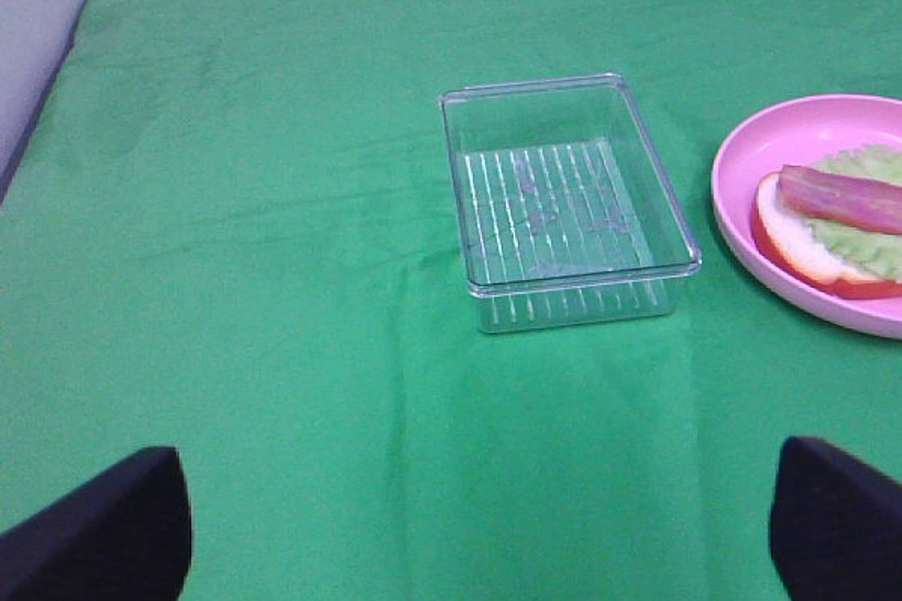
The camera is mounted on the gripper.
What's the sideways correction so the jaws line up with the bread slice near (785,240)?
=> Maybe 19.3cm to the right.
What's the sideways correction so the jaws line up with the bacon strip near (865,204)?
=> Maybe 24.3cm to the right.
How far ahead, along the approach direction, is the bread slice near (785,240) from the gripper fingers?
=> The bread slice near (785,240) is 33.7cm ahead.
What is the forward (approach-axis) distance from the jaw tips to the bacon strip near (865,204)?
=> 34.7cm ahead.
